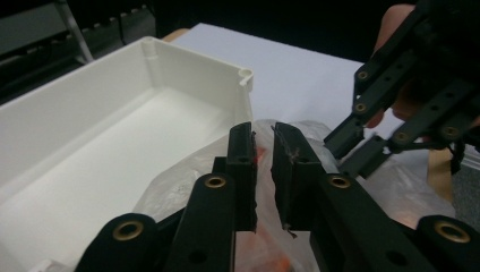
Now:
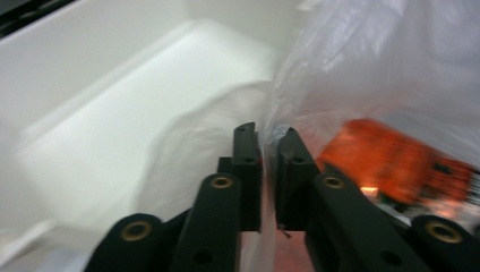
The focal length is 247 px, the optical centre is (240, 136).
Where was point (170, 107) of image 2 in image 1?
[137, 162]
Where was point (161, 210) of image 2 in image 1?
hidden
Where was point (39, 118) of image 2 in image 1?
[6, 181]
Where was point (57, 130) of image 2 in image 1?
[25, 191]
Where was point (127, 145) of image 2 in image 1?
[98, 198]
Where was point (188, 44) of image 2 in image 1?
[151, 109]
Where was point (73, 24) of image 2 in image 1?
[51, 97]
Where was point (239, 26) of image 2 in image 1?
[194, 93]
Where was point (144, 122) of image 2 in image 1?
[114, 177]
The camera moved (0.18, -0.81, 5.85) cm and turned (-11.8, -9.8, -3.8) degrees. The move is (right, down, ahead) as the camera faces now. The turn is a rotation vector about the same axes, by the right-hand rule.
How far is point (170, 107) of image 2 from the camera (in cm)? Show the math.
Match in image 1: (137, 162)
Lens distortion: small
Without the rotation = (137, 162) rotated by (11.8, 9.8, 3.8) degrees = (184, 106)
Parallax in x = 184 - 170 = 14 px
Pixels from centre = 184 - 240 = -56 px
Depth = (focal length × move right - pixels from centre × move ahead) / parallax = (247 × 0.18 - (-56) × 5.85) / 14 = (44.46 - (-327.6)) / 14 = 372.06 / 14 = 26.6 cm
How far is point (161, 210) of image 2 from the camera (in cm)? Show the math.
Match in image 1: hidden, so can't triangulate
Depth by eye ≈ 20.2 cm
